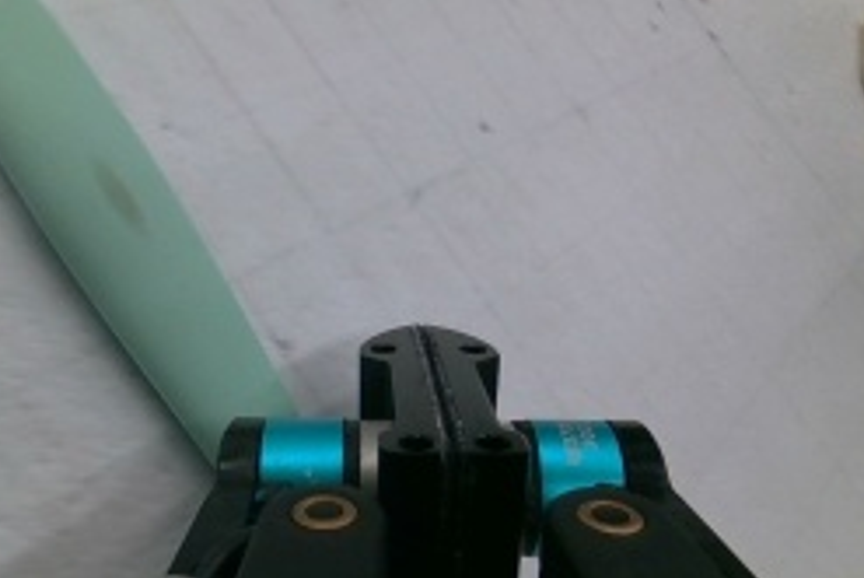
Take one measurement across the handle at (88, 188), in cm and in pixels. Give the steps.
True size ≈ 1.8 cm
Endpoints: (36, 222), (145, 152)
Apparent size = sqrt((145 - 36)^2 + (222 - 152)^2) = 130 px
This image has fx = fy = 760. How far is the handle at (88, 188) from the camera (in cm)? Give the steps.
Depth = focal length * true size / apparent size = 760 * 1.8 / 130 = 10.5 cm
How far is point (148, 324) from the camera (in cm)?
9.5
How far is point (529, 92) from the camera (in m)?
0.160
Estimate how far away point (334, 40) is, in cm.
13.8
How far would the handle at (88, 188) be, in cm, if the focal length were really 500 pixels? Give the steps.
Depth = focal length * true size / apparent size = 500 * 1.8 / 130 = 6.9 cm
